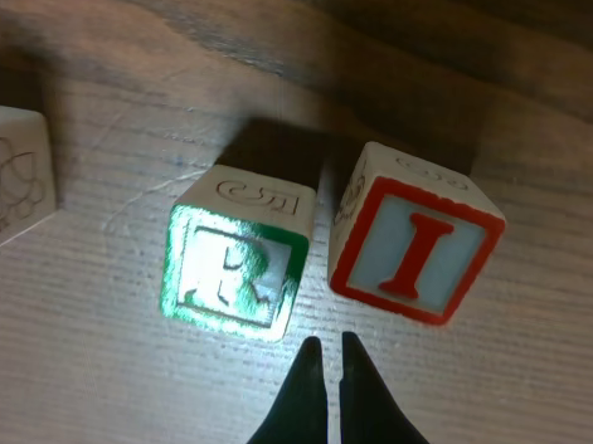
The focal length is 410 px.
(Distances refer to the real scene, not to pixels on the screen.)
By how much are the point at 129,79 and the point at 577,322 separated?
146 millimetres

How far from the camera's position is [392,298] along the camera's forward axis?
88 millimetres

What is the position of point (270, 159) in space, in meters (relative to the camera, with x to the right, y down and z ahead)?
(-0.007, -0.017, 0.110)

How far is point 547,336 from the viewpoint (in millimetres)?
123

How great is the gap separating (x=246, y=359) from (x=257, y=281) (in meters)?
0.06

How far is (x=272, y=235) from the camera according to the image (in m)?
0.08

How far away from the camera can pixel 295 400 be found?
66mm

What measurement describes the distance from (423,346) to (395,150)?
0.214 ft

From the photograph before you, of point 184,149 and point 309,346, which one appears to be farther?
point 184,149

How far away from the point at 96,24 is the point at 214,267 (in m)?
0.07

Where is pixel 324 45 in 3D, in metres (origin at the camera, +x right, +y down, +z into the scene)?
(0.007, -0.043, 0.098)

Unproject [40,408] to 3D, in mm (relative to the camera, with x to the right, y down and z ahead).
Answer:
(-95, 70, 157)

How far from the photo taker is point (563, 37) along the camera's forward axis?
3.61 inches

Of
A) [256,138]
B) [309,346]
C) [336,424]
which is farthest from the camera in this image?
[336,424]

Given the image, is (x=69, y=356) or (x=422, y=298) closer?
(x=422, y=298)

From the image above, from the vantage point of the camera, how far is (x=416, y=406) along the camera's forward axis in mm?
139

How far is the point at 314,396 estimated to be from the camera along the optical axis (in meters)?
0.07

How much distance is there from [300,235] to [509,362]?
9.2cm

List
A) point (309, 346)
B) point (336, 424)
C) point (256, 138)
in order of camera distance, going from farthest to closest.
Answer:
point (336, 424) → point (256, 138) → point (309, 346)

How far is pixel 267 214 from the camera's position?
0.291 feet

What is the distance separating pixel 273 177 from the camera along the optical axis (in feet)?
0.37

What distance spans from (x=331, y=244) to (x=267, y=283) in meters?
0.02

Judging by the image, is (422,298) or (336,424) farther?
(336,424)
